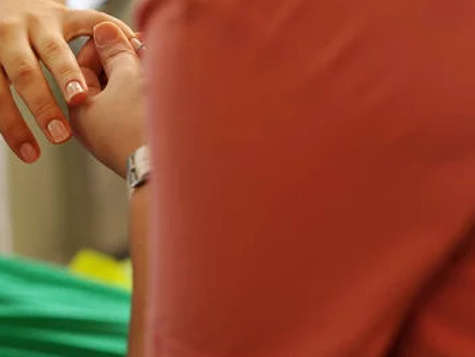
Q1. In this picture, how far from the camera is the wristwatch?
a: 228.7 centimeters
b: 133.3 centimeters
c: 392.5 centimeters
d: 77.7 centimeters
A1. d

